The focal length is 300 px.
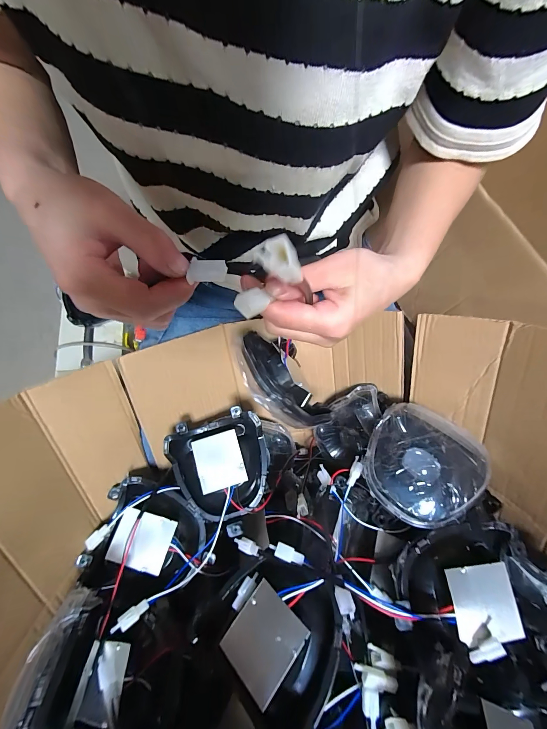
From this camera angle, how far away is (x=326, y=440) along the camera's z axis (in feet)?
1.585

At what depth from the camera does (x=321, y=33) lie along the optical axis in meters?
0.149

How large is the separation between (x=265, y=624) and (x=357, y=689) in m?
0.106

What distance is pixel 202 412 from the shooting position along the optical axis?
485 mm

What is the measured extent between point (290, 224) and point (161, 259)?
139 millimetres

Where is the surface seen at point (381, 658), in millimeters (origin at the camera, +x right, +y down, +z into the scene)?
(100, 274, 279)

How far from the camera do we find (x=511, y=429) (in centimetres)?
33.8

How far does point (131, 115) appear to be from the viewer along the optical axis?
182 millimetres

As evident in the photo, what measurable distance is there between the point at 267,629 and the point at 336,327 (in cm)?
29.7

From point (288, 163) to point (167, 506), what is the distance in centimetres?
42.1

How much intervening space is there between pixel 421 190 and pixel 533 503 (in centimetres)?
35.7

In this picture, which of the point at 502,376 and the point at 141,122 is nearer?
the point at 141,122

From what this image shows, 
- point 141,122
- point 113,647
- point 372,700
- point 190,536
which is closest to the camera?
point 141,122

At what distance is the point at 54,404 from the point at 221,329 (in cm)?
23.1

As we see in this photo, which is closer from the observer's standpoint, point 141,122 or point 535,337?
point 141,122

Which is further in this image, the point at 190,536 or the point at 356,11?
the point at 190,536

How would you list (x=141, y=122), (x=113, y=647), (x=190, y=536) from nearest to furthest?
(x=141, y=122)
(x=113, y=647)
(x=190, y=536)

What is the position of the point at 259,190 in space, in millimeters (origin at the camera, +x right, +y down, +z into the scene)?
(-10, -125, 216)

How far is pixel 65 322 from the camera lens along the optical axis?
0.710 metres

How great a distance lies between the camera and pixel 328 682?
0.853ft

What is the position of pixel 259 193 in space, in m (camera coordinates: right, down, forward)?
(-0.010, -0.125, 0.219)

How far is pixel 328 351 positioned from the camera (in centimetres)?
46.7

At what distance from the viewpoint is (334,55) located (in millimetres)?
152
